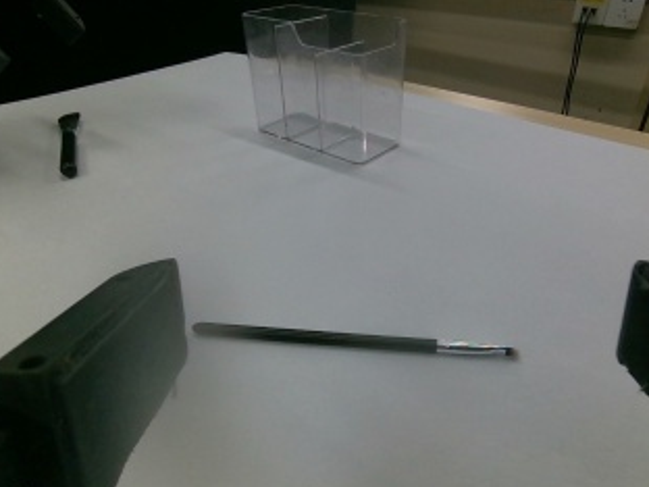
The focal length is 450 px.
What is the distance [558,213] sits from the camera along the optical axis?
0.29m

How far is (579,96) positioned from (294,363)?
4.750 feet

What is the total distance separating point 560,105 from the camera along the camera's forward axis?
135.7 cm

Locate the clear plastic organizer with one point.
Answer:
(325, 84)

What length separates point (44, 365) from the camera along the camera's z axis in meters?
0.06

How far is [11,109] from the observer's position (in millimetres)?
516

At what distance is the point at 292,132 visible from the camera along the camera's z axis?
1.297 ft

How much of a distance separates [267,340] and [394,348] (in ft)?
0.20

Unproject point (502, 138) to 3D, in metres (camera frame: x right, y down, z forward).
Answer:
(0.160, -0.094, 0.394)

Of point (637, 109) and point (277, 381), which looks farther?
point (637, 109)

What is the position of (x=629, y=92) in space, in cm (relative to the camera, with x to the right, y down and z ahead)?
(87.2, -43.2, 122.1)

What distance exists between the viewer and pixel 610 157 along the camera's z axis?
1.156 ft

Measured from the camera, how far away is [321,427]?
0.17 meters

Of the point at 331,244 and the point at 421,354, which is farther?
the point at 331,244

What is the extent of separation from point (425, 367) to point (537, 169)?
8.71 inches

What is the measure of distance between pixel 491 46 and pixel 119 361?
5.248ft

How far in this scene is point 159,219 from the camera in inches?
12.17

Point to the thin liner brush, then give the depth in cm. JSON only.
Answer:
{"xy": [352, 338], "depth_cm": 20.8}

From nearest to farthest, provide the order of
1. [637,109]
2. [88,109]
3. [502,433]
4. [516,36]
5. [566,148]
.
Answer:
[502,433]
[566,148]
[88,109]
[637,109]
[516,36]
